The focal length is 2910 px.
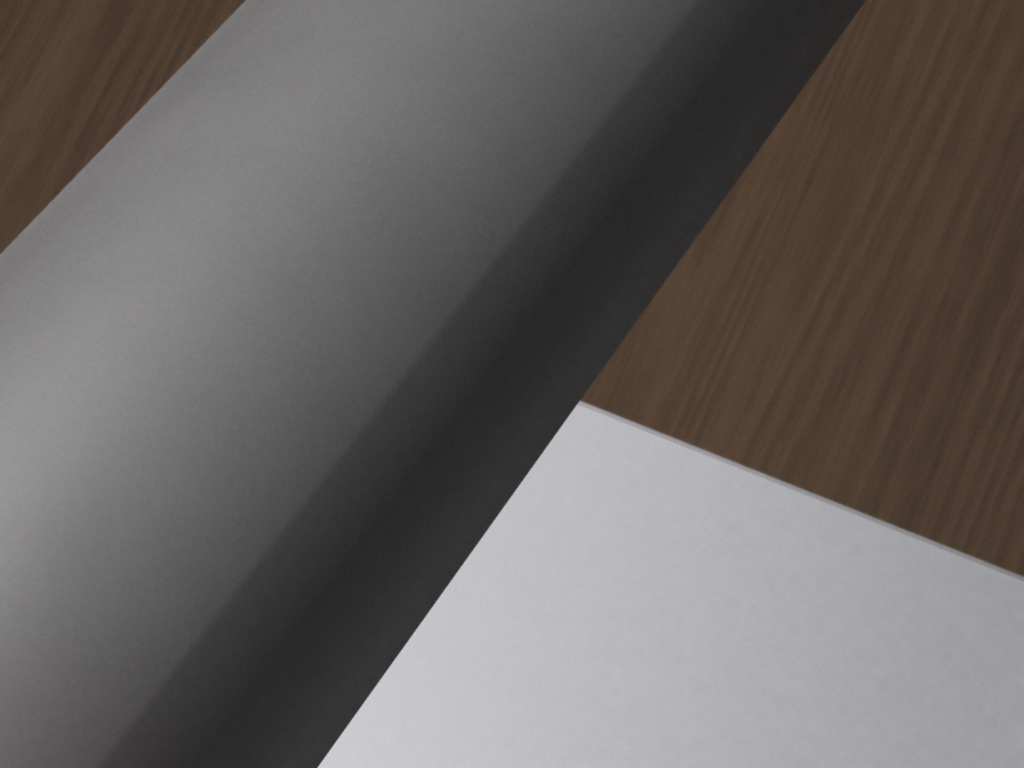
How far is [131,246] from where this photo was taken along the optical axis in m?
0.36

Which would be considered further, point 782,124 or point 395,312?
point 782,124

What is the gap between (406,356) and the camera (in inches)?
14.19

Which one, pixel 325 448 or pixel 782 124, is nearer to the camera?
pixel 325 448

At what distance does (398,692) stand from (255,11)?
45.8 cm

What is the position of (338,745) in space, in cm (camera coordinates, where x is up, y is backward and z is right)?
(-10.4, -83.5, -5.0)

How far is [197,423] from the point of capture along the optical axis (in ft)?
1.11

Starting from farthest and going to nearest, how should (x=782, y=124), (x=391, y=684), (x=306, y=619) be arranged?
(x=782, y=124) → (x=391, y=684) → (x=306, y=619)

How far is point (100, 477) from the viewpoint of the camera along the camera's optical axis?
331 mm

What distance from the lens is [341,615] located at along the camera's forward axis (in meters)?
0.35

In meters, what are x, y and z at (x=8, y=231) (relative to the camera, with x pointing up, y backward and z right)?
(0.098, -1.881, -0.325)

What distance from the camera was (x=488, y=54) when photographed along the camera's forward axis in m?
0.39

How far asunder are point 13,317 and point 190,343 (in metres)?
0.02

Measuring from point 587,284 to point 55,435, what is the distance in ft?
0.28

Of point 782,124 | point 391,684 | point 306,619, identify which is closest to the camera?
point 306,619

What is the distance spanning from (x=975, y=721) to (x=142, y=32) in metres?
1.20

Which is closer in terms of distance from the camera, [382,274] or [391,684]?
[382,274]

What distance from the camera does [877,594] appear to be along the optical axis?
85.0 centimetres

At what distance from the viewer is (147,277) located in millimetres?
352

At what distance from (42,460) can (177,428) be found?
0.054 feet

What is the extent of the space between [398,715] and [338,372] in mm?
494

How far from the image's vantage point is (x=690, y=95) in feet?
1.35

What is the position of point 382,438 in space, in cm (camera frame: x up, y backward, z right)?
(-0.7, -35.5, -1.6)
